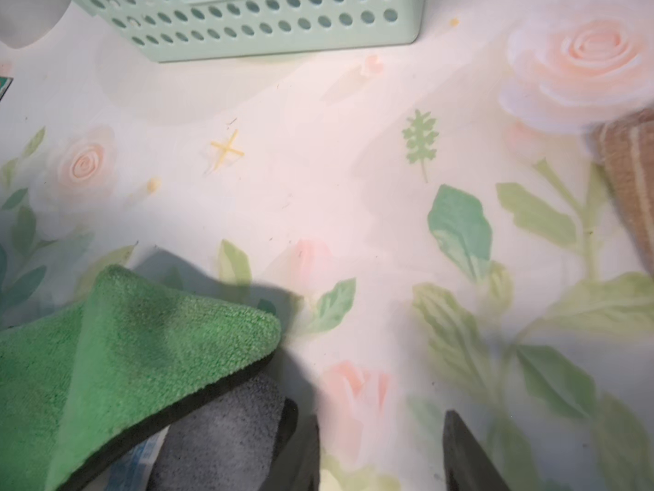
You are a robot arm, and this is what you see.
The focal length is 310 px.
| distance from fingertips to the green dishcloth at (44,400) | 20.6 cm |
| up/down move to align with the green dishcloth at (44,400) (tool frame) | 6.4 cm down |
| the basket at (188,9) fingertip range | 26.0 cm |
